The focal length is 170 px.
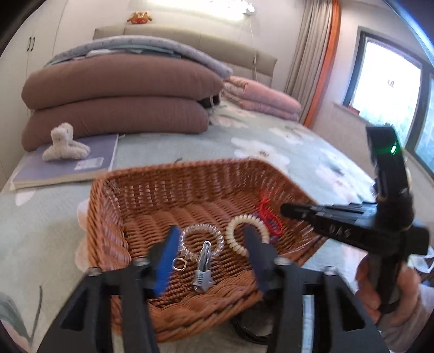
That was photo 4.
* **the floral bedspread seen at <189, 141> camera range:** 17.7 inches
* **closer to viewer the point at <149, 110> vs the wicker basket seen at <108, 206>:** The wicker basket seen at <108, 206>
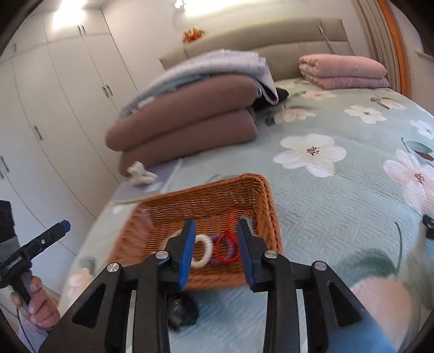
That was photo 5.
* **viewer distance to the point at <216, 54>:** 27.9 inches
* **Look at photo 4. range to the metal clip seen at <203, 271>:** 5.8 inches
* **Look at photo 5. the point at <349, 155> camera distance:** 12.0 inches
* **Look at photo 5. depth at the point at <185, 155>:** 23.0 inches
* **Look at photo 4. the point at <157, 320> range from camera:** 3.2 inches
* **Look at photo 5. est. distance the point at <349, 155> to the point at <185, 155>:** 20.3 inches
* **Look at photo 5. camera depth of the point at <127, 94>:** 59.9 inches
